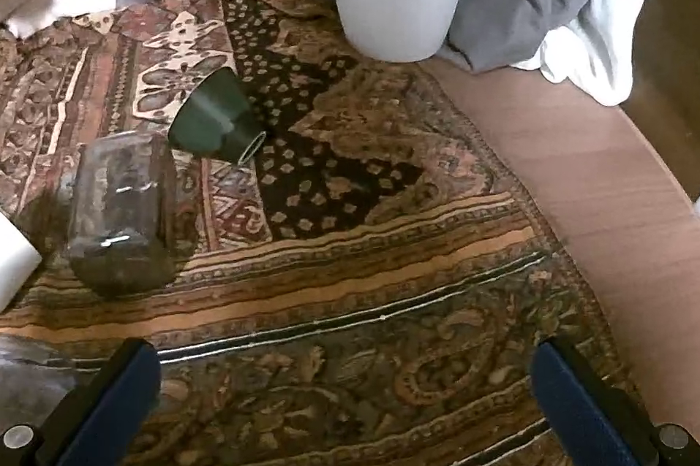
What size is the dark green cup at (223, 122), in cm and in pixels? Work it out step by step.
True size ≈ 5.6 cm
Edge pixels: (192, 154), (247, 99)
Size in the image = √((247 − 192)² + (154 − 99)²) = 78 px
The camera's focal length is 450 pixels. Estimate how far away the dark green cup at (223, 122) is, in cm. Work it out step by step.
Depth = focal length × true size ÷ size in the image = 450 × 5.6 ÷ 78 = 32.3 cm
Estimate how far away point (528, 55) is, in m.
0.406
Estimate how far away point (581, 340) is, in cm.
23.9
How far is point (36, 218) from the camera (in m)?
0.298
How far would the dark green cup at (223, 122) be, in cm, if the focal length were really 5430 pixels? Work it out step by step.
Depth = focal length × true size ÷ size in the image = 5430 × 5.6 ÷ 78 = 389.8 cm
